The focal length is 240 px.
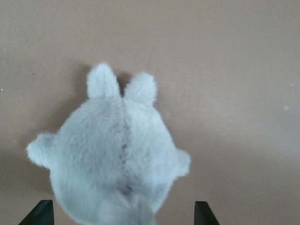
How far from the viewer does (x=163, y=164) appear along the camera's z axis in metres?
0.159

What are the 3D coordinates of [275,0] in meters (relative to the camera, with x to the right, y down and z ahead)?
(0.121, -0.107, 0.241)

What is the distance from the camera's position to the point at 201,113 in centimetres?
22.7

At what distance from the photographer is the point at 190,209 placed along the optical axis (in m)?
0.236

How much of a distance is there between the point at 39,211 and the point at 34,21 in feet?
0.429

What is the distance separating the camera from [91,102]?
0.167 meters

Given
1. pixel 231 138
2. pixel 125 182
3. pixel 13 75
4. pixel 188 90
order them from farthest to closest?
1. pixel 231 138
2. pixel 188 90
3. pixel 13 75
4. pixel 125 182

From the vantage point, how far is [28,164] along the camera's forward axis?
18.1cm

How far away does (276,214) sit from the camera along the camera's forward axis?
27.8cm

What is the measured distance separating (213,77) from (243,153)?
87mm

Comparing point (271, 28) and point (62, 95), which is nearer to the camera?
point (62, 95)

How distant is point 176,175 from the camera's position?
175 mm

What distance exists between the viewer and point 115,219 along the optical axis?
0.133m

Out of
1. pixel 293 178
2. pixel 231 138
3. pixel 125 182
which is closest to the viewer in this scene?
pixel 125 182

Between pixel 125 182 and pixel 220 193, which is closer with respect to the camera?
pixel 125 182

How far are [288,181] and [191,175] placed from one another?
129 millimetres

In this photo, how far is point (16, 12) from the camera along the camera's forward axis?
168 millimetres

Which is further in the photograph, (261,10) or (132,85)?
(261,10)

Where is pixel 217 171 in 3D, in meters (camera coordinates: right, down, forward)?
(0.068, 0.060, 0.242)

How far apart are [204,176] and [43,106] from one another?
0.531 feet

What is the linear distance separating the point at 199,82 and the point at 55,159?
140 mm

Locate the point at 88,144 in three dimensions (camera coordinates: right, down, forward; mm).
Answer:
(-39, 20, 147)

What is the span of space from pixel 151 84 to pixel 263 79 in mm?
128
